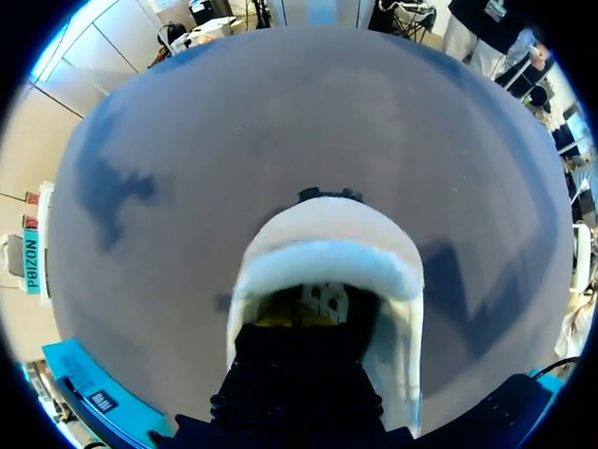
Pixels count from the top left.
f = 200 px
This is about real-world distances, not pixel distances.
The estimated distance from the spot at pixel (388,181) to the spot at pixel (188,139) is 209 millimeters.
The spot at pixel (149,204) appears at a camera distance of 175 millimeters.
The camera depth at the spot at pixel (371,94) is 167 millimeters.
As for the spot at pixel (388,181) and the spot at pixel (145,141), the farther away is the spot at pixel (145,141).
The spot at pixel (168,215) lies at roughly 171 millimeters from the camera.
